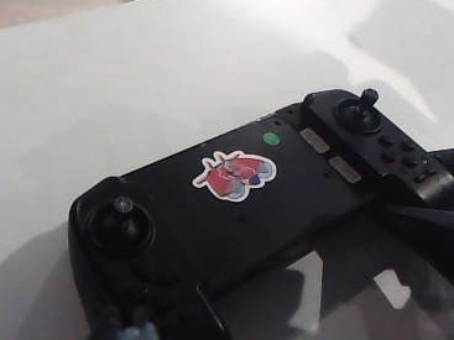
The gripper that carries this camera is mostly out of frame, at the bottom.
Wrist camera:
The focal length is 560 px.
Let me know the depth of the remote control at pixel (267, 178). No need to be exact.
0.32 meters.
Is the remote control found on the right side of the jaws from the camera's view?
Yes.
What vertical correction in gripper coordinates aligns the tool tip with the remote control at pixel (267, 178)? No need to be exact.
Down 0.11 meters.
